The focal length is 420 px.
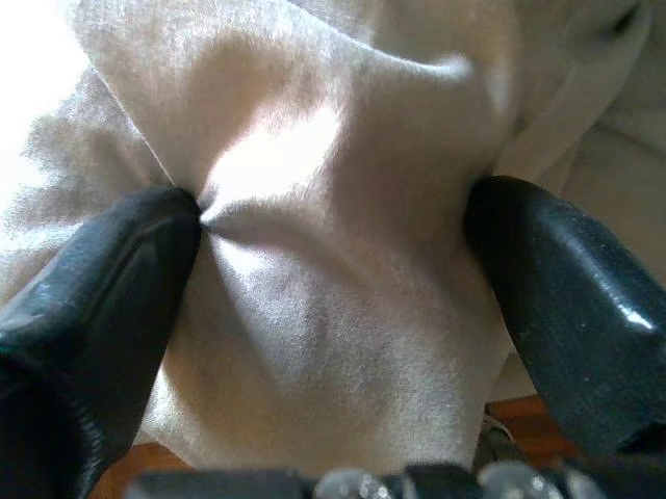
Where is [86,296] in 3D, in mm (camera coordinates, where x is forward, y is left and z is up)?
(57, 33, -7)

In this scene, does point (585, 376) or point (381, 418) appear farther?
point (381, 418)

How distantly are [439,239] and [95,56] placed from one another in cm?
7.5

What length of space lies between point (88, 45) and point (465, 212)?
0.081 metres

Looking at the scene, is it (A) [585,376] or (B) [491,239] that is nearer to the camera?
(A) [585,376]

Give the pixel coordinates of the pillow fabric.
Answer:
[324,270]

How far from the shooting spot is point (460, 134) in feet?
0.259

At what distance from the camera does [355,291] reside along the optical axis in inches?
3.38

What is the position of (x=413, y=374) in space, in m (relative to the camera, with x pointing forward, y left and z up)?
(0.087, -0.018, -0.027)

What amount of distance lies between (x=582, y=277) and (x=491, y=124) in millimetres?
35

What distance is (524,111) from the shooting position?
3.41 inches

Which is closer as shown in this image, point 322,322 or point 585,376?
point 585,376

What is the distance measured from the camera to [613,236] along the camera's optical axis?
0.066m

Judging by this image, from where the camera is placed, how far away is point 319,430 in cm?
9.0

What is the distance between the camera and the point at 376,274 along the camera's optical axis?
8.5 cm

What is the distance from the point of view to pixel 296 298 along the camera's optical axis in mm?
86

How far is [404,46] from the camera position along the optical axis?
76 millimetres
